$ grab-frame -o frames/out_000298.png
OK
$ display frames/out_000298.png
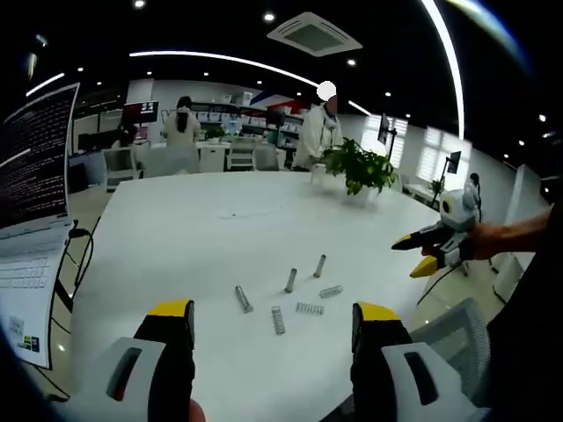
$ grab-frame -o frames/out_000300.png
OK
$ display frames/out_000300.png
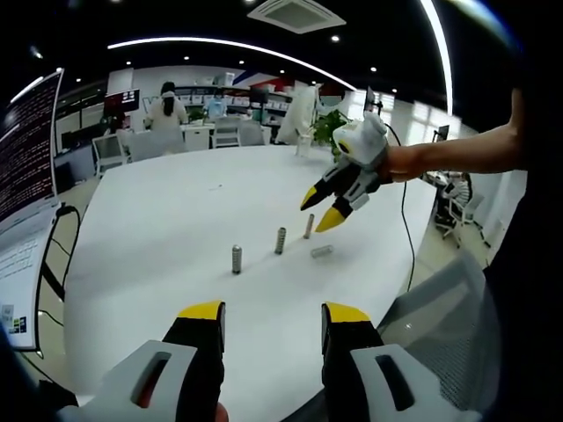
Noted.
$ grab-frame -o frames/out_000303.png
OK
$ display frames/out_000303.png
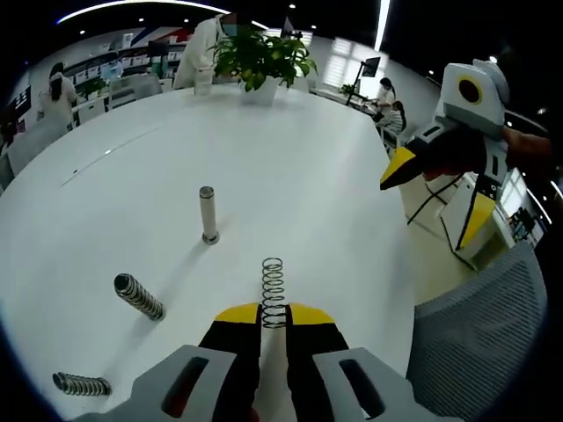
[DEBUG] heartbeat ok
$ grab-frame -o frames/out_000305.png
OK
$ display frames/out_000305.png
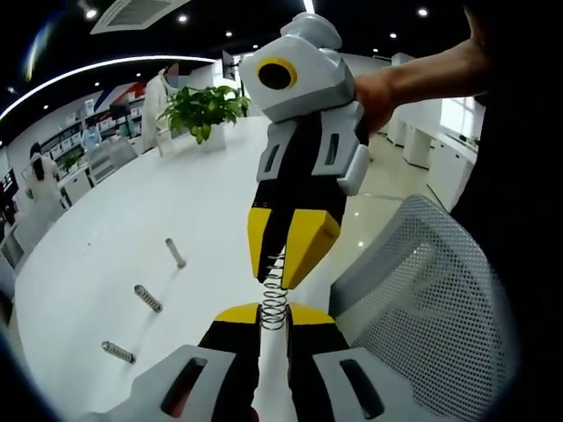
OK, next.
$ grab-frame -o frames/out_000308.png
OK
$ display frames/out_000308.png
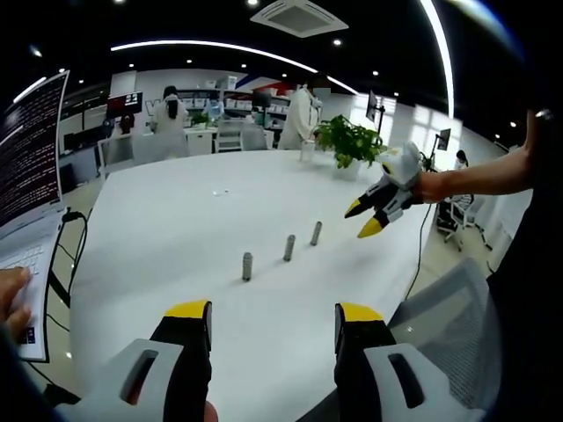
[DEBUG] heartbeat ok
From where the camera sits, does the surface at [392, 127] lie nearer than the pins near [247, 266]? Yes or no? No.
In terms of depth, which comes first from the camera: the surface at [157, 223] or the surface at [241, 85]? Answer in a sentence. Between the surface at [157, 223] and the surface at [241, 85], the one that comes first in depth is the surface at [157, 223].
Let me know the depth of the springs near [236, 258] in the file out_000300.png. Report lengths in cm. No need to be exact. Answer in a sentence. From where the picture was taken, the springs near [236, 258] in the file out_000300.png is about 28cm away.
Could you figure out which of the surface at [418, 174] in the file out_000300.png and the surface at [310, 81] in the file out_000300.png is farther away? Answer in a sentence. Out of the surface at [418, 174] in the file out_000300.png and the surface at [310, 81] in the file out_000300.png, the one further from the camera is the surface at [310, 81] in the file out_000300.png.
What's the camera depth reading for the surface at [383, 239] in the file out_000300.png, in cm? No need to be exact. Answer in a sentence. From where the picture was taken, the surface at [383, 239] in the file out_000300.png is about 45cm away.
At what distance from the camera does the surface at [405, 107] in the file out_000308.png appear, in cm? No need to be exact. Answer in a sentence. Along the camera's viewing axis, the surface at [405, 107] in the file out_000308.png is 370cm out.
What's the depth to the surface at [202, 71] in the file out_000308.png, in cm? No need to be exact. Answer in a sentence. By my estimate, the surface at [202, 71] in the file out_000308.png is 386cm from the camera.
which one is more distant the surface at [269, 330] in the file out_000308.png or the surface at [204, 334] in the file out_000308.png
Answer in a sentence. Between the surface at [269, 330] in the file out_000308.png and the surface at [204, 334] in the file out_000308.png, the one lying at greater depth is the surface at [269, 330] in the file out_000308.png.
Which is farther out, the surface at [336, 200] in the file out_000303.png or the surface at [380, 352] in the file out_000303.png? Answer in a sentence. Between the surface at [336, 200] in the file out_000303.png and the surface at [380, 352] in the file out_000303.png, the greater distance from the camera belongs to the surface at [336, 200] in the file out_000303.png.
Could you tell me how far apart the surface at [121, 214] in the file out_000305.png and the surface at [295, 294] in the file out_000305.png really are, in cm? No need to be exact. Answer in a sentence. Taking depth into account, the surface at [121, 214] in the file out_000305.png and the surface at [295, 294] in the file out_000305.png are 53cm apart.
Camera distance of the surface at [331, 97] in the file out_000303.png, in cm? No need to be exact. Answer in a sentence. The surface at [331, 97] in the file out_000303.png sits 259cm from the camera.
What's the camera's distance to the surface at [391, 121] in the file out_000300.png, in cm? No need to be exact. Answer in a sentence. Along the camera's viewing axis, the surface at [391, 121] in the file out_000300.png is 416cm out.
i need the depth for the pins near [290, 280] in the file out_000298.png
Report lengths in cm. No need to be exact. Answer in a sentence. The pins near [290, 280] in the file out_000298.png has a depth from the camera of 34cm.
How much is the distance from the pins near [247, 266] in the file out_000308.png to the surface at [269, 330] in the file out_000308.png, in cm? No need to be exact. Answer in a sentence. A string stretched from the pins near [247, 266] in the file out_000308.png to the surface at [269, 330] in the file out_000308.png would measure 11cm.
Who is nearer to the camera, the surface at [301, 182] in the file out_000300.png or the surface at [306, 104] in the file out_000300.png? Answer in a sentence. Looking at the surface at [301, 182] in the file out_000300.png and the surface at [306, 104] in the file out_000300.png, what sits nearer the lens is the surface at [301, 182] in the file out_000300.png.
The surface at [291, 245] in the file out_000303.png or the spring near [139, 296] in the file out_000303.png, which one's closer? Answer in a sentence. The spring near [139, 296] in the file out_000303.png and the surface at [291, 245] in the file out_000303.png differ in depth, and the closer of them is the spring near [139, 296] in the file out_000303.png.
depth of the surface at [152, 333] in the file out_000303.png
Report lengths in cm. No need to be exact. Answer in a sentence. Looking through the camera, the surface at [152, 333] in the file out_000303.png is about 10cm away.
